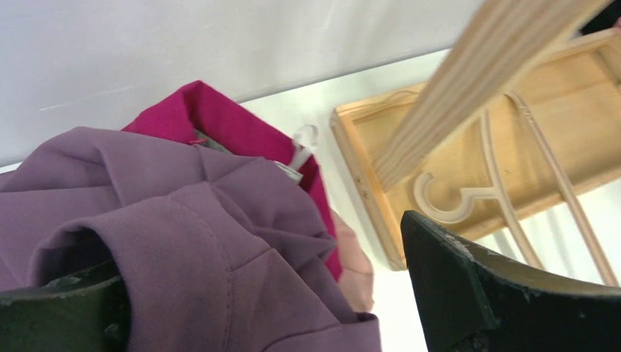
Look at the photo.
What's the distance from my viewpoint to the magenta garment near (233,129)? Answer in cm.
about 27.2 centimeters
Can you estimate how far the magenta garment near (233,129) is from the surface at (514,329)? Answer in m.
about 0.243 meters
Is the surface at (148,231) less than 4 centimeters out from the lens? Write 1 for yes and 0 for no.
0
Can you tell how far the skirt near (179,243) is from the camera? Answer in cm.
about 10.5 centimeters
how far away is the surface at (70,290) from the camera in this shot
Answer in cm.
about 6.5 centimeters
